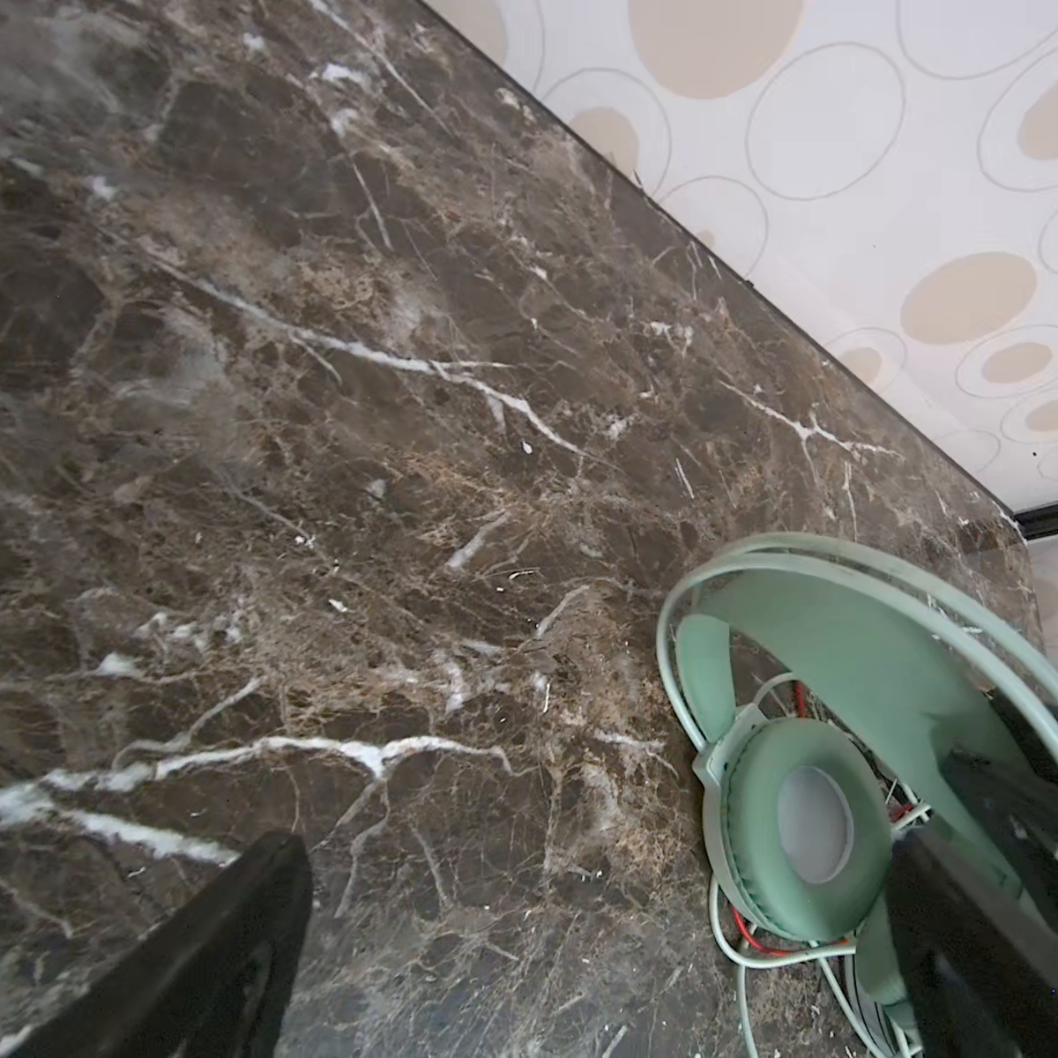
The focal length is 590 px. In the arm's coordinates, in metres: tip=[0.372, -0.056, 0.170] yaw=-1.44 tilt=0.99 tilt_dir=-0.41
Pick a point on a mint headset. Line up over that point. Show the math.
Mint headset: pixel (869, 629)
Spot straight below the gripper: (312, 807)
Error right in the picture ≈ 0.140 m
Error up in the picture ≈ 0.054 m
Picture right, in the arm's axes = (cos(yaw), sin(yaw)) = (cos(-1.44), sin(-1.44)) = (0.130, -0.991)
Picture up, in the arm's axes = (-sin(yaw), cos(yaw)) = (0.991, 0.130)
Move = error right × picture right + error up × picture up = 0.140 × (0.130, -0.991) + 0.054 × (0.991, 0.130) = (0.072, -0.132) m
Target = tip + move = (0.372, -0.056) + (0.072, -0.132) = (0.444, -0.188) m
Distance to move = √(0.072² + (-0.132)²) = 0.150 m
Lined up before moving (within 0.02 m)? 0.150 ≥ 0.02, so no
